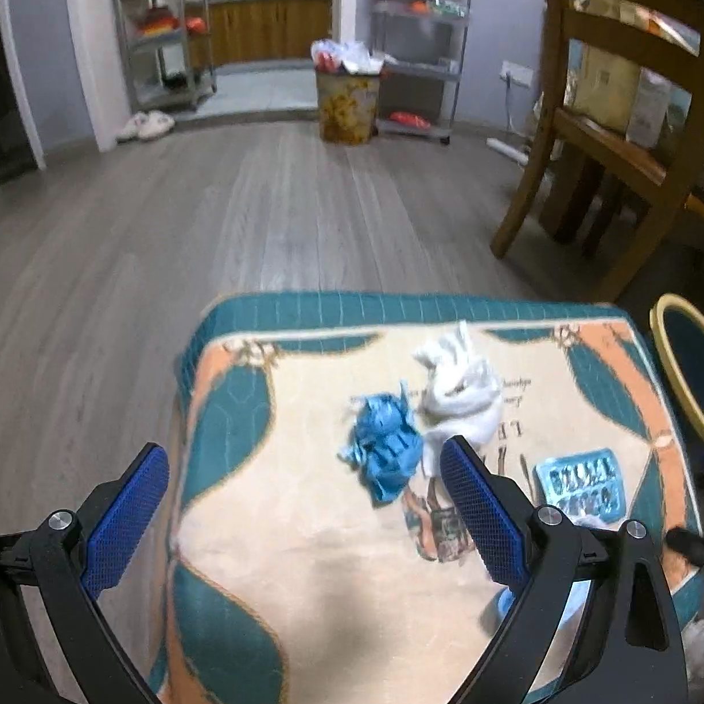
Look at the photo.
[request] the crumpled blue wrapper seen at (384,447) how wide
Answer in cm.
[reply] 5.8 cm
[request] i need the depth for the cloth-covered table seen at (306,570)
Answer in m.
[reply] 0.192 m
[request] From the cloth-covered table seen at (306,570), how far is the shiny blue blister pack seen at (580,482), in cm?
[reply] 22.5 cm
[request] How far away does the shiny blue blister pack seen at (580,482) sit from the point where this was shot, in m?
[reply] 0.207 m
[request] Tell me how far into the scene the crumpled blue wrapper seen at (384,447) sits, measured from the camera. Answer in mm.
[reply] 222 mm
